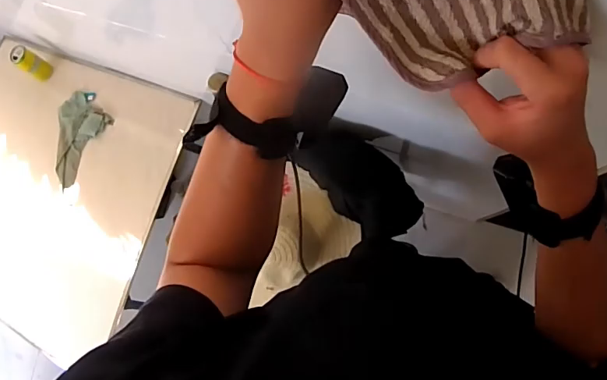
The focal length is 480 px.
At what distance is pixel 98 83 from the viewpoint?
1.19m

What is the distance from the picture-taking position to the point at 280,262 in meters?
1.03

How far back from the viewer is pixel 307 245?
43.02 inches

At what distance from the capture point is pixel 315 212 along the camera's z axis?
111.4 centimetres

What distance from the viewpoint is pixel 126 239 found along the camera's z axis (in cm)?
114.0

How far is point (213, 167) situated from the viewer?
379mm

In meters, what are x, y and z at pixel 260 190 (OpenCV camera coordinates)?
(-0.035, 0.001, 0.387)

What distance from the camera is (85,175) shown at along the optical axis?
1156 mm

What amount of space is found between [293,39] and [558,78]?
0.563ft

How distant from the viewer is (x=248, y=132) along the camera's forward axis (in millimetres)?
348

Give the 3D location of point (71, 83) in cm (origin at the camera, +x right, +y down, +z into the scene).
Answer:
(-63.9, -27.3, 118.2)

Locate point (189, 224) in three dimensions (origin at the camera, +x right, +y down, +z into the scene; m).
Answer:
(-0.097, 0.031, 0.403)

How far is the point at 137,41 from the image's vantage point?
1.18 metres
